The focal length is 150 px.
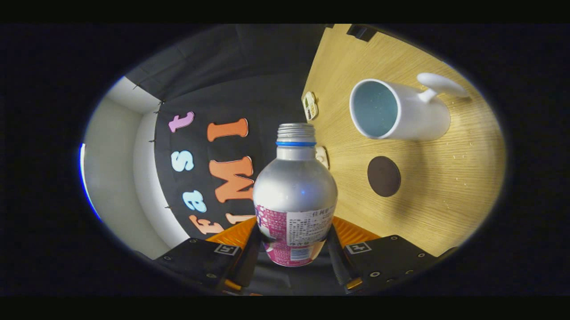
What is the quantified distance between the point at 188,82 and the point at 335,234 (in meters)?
1.146

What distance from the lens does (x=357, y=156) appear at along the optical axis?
0.278m

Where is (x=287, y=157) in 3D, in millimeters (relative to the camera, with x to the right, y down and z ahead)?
(0, -6, 95)

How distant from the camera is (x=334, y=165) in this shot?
42.1cm

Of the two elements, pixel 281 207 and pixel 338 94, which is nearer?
pixel 281 207

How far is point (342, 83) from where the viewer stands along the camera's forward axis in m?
0.248

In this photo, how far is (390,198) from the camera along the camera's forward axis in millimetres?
182

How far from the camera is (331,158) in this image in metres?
0.430

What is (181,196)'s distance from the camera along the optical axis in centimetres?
81.4

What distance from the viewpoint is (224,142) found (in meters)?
0.797

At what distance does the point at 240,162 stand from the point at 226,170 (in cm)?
10.2

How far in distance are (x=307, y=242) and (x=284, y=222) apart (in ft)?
0.097

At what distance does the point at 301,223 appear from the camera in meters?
0.087

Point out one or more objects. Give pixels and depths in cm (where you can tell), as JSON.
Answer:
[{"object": "white cup", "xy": [392, 111]}, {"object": "wooden desk", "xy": [449, 209]}, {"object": "bottle", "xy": [295, 195], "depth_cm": 8.3}, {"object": "dark round coaster", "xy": [384, 176], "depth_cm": 19.8}]

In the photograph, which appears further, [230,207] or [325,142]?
[230,207]

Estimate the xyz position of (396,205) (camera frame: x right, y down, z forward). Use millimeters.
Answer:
(163, 68, 168)

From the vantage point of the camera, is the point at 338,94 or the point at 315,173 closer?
the point at 315,173

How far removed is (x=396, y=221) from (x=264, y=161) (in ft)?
2.445
